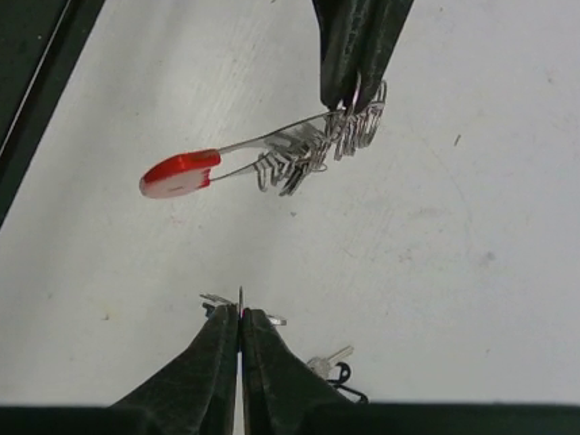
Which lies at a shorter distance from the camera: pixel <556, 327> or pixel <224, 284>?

Pixel <224, 284>.

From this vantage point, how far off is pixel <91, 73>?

429 millimetres.

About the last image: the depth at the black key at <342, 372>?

527 millimetres.

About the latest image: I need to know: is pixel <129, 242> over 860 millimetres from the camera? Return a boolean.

False

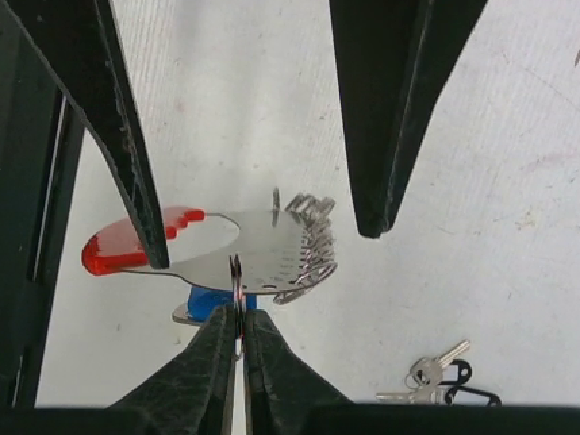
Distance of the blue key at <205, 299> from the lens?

148 millimetres.

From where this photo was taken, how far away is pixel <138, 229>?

127 millimetres.

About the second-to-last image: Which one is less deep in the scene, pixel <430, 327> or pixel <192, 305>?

Pixel <192, 305>.

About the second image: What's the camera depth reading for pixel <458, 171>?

424 millimetres.

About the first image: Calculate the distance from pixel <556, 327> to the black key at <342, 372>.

263 millimetres.

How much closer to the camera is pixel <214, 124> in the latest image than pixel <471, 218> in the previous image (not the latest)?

153 millimetres.

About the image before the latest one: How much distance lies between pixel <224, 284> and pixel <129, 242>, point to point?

94 millimetres.

